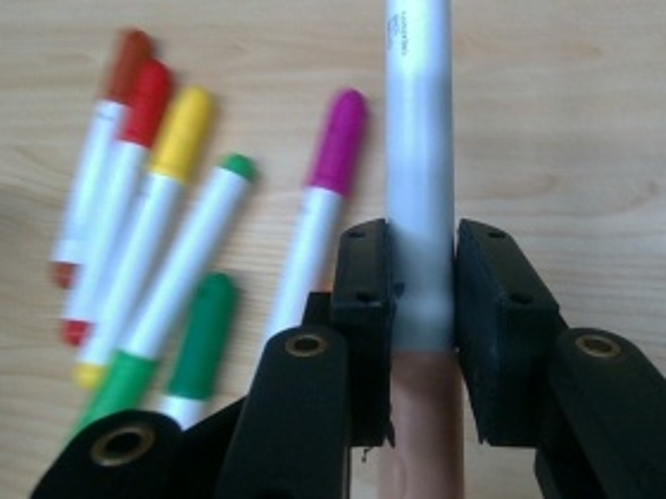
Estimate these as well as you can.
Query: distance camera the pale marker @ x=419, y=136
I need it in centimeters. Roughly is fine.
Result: 11cm
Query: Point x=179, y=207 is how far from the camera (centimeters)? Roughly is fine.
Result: 23cm
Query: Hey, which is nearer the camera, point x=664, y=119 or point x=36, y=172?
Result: point x=664, y=119
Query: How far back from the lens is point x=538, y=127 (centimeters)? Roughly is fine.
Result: 19cm
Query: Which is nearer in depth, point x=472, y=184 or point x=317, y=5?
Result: point x=472, y=184
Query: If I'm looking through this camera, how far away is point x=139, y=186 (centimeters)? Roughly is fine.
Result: 24cm
